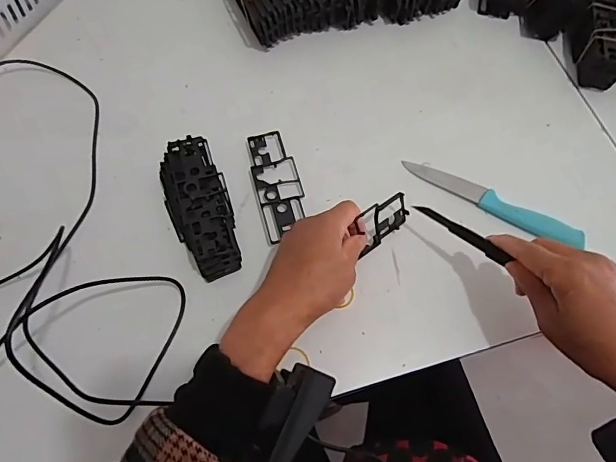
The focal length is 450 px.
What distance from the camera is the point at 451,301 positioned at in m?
0.410

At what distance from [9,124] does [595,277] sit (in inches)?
21.39

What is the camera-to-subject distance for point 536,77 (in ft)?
1.732

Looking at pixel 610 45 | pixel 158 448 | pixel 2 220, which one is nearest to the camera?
pixel 158 448

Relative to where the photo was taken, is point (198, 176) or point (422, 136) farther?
point (422, 136)

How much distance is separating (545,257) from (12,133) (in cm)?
50.7

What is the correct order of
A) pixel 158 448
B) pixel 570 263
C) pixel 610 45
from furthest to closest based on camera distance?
pixel 610 45
pixel 570 263
pixel 158 448

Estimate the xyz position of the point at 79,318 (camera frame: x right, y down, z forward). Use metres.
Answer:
(-0.209, 0.080, 0.409)

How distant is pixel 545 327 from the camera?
33.0 cm

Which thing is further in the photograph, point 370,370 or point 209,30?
point 209,30

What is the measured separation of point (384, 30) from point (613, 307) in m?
0.402

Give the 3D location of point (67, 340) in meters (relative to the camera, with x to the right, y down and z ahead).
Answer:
(-0.213, 0.097, 0.398)

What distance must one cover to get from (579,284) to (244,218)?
11.03 inches

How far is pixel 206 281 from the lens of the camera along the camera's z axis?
0.404 meters

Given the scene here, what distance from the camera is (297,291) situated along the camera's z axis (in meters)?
0.312

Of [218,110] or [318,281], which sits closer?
[318,281]

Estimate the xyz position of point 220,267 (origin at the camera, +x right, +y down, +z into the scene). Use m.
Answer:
(-0.078, 0.032, 0.403)

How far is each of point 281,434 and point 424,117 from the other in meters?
0.360

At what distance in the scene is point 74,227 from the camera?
426mm

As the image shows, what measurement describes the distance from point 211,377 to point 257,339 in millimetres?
43

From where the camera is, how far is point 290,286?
1.041 ft

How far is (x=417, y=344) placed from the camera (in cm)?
39.2

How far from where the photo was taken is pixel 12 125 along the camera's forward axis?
463 millimetres
